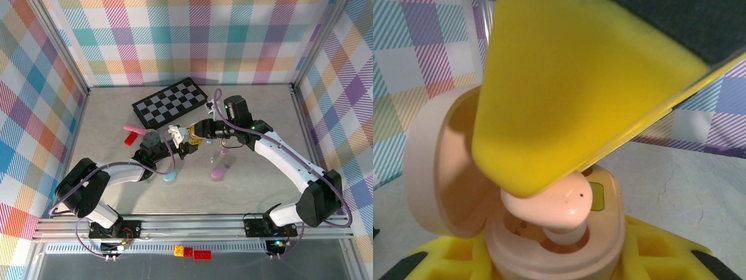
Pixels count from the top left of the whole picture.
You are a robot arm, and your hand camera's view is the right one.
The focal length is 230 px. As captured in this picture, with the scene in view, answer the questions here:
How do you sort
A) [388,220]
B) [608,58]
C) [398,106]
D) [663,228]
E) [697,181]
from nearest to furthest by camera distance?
[608,58] < [663,228] < [388,220] < [697,181] < [398,106]

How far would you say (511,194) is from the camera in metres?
0.044

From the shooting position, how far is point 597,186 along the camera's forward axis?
77 millimetres

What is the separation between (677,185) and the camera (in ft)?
1.434

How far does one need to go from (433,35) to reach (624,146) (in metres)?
0.552

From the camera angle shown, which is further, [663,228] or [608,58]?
[663,228]

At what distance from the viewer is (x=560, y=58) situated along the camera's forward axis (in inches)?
1.23

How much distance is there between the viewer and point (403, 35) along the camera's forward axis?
49.6 cm

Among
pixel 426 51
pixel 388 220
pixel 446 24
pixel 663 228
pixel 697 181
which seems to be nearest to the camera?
pixel 663 228

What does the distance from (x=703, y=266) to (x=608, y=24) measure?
0.059 meters

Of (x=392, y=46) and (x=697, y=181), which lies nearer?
(x=697, y=181)

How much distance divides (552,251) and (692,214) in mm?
398

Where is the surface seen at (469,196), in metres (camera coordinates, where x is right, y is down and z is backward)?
(-0.023, 0.015, -0.062)

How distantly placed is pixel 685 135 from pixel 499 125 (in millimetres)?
686

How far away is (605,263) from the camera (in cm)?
5.1

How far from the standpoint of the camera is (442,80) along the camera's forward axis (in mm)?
602

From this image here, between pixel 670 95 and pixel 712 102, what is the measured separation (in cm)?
65.8

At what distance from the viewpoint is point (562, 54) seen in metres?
0.031

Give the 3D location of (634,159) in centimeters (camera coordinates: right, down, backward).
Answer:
(18.2, 4.2, -53.1)

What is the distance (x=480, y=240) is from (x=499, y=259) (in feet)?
0.042

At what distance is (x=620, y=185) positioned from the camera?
44.8cm

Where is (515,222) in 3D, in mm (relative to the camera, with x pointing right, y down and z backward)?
(-11, 22, -61)

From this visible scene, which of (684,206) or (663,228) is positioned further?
(684,206)
